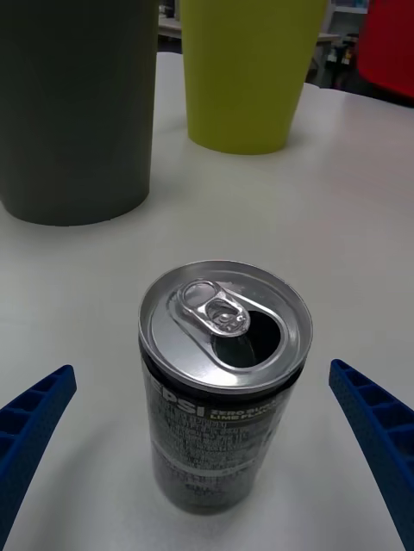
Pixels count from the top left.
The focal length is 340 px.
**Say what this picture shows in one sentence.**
An opened drink can stands on a white surface between two blue gripper fingers, with several colored containers behind it.

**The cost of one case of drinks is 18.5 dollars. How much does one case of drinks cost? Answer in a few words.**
18.5 dollars

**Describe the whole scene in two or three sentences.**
A dark, opened Pepsi can with a silver top stands on a white table, with a blue gripper finger on either side. Behind it are a dark grey container, a yellow-green one and a red one. Part of a room with another table and some shelves is visible in the background.

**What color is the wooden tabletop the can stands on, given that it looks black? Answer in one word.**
White

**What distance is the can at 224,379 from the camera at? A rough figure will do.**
9 centimeters

